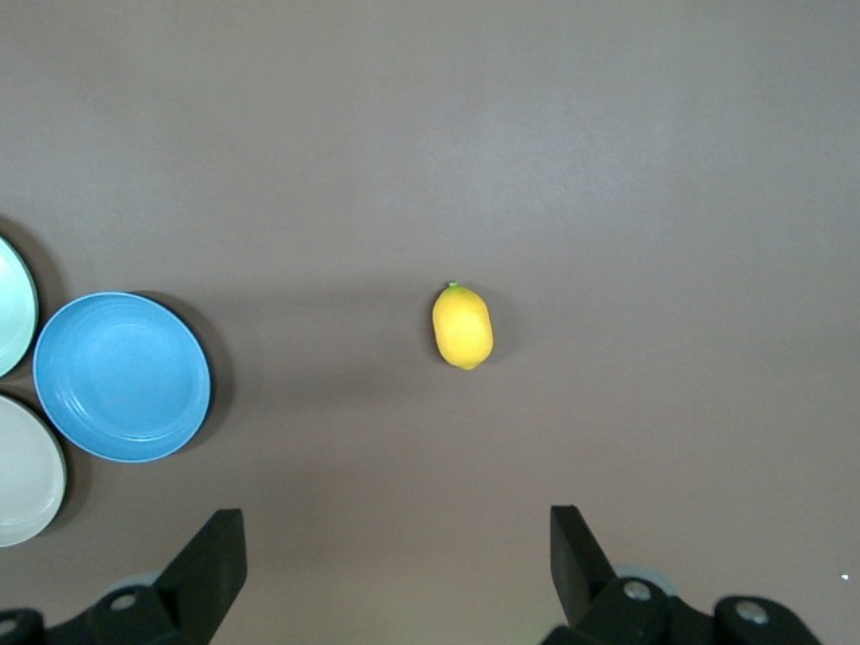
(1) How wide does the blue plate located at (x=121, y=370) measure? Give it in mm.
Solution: 197 millimetres
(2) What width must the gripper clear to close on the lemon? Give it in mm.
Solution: 59 millimetres
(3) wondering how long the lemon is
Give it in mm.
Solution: 91 millimetres
